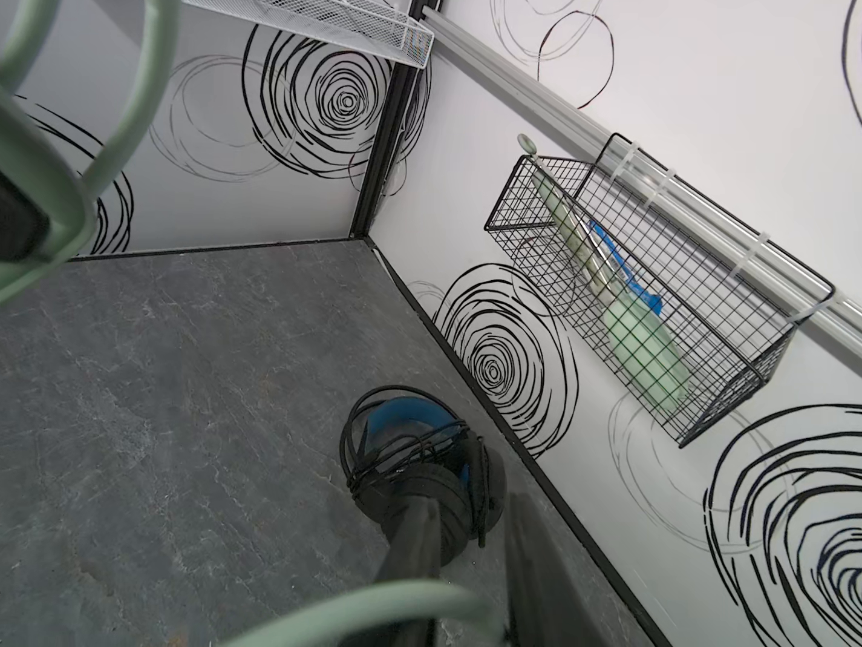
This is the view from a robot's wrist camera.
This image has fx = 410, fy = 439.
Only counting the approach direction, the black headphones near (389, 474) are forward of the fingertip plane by 25.7 cm.
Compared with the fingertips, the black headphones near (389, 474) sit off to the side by 8.8 cm left.
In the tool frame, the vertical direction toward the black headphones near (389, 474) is down.
